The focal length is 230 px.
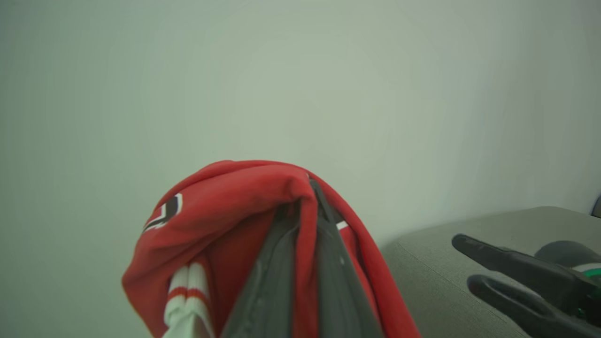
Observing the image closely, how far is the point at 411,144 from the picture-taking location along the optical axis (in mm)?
649

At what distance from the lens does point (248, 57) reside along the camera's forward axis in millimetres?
435

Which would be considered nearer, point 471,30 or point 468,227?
point 471,30

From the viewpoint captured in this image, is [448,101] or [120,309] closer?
[120,309]

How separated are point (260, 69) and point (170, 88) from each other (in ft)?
0.56

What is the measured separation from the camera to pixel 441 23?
575mm

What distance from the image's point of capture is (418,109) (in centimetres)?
62.2

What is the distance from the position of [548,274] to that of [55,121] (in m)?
0.61

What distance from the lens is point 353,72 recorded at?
52.5 centimetres

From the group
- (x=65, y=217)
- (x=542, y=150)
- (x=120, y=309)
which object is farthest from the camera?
(x=542, y=150)

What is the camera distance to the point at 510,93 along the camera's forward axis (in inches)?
29.02

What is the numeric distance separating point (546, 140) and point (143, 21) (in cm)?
145.7

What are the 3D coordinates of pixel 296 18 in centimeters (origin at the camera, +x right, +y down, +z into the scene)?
(-1.0, -32.4, 44.9)

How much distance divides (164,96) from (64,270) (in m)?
0.38

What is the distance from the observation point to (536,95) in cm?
80.4

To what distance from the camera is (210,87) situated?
42.3cm

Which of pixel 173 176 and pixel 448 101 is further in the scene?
pixel 448 101

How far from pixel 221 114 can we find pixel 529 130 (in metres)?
1.13

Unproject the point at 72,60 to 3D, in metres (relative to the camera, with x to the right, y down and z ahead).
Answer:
(-0.364, -0.187, 0.333)

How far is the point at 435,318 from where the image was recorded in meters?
0.49

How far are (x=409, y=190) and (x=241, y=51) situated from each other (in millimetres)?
595

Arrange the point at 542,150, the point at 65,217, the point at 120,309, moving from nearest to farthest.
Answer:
the point at 65,217 → the point at 120,309 → the point at 542,150

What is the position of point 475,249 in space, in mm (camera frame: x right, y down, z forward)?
(125, 51, 160)
